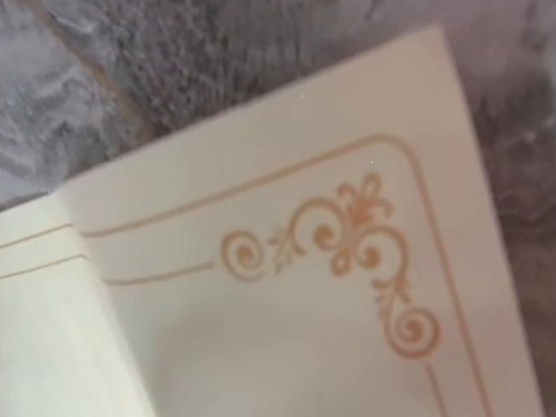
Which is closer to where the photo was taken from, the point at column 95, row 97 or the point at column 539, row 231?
The point at column 539, row 231
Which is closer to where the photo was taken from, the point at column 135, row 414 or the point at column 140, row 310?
The point at column 140, row 310
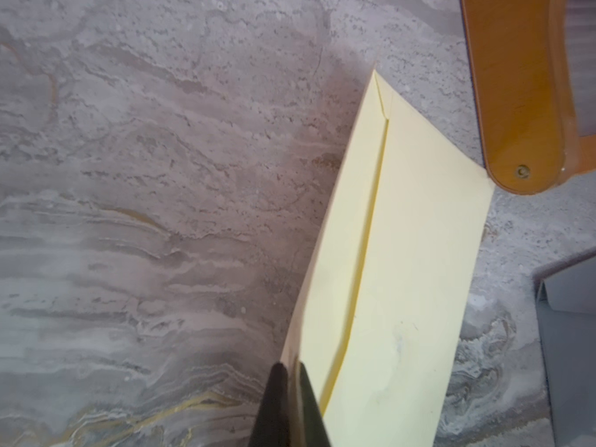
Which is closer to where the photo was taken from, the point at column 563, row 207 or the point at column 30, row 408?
The point at column 30, row 408
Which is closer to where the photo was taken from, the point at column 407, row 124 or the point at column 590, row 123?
The point at column 407, row 124
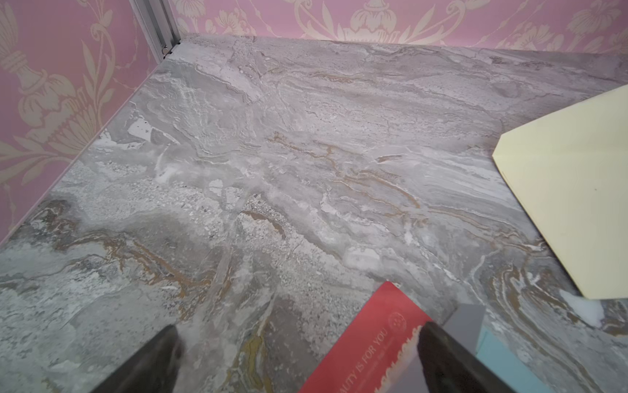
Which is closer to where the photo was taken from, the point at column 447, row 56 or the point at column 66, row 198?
The point at column 66, row 198
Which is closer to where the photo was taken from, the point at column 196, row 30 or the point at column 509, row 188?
The point at column 509, row 188
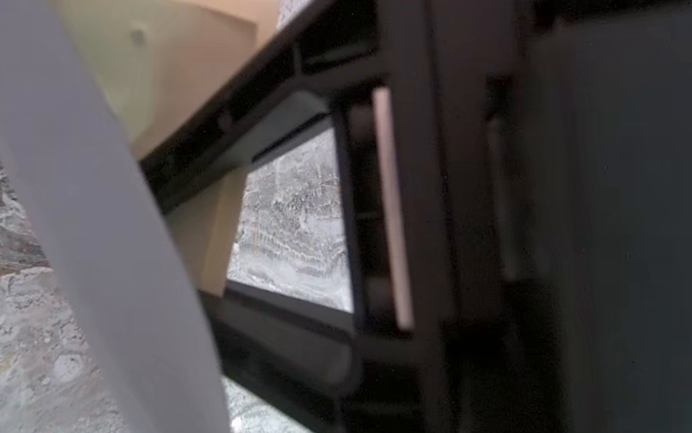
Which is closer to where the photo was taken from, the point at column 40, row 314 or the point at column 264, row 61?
The point at column 264, row 61
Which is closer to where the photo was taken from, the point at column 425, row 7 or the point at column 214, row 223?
The point at column 425, row 7
